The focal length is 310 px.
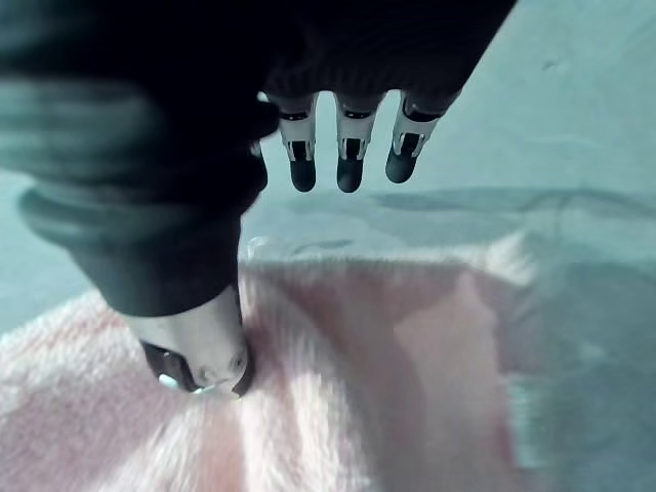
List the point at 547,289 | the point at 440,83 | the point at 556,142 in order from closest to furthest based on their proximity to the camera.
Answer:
1. the point at 440,83
2. the point at 547,289
3. the point at 556,142

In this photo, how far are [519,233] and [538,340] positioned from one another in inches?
2.88

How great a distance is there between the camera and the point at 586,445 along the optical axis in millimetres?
175

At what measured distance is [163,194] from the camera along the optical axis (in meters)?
0.047

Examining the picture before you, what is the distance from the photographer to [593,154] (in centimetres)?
26.0

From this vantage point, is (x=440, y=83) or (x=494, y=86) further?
(x=494, y=86)

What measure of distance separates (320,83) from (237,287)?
51mm

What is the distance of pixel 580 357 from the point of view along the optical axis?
0.631ft

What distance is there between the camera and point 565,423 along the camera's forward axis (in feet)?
0.575

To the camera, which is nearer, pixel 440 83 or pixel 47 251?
pixel 440 83

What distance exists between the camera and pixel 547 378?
0.182 metres

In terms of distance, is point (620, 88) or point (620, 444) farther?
point (620, 88)

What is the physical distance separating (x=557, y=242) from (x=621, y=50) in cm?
29.7

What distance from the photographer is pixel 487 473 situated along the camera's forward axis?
6.28 inches

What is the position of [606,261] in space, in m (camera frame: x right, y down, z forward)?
(0.213, 0.004, 0.225)

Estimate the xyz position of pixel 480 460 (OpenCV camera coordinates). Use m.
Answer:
(0.085, 0.107, 0.161)

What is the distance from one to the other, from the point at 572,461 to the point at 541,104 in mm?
271

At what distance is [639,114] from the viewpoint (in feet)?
0.971

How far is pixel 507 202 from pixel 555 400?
13.1cm

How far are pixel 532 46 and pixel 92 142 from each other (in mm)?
389

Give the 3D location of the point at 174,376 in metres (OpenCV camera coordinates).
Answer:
(-0.032, 0.027, 0.070)

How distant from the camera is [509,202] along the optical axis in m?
0.222

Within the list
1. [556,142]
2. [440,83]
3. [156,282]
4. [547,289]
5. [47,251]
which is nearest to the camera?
[156,282]
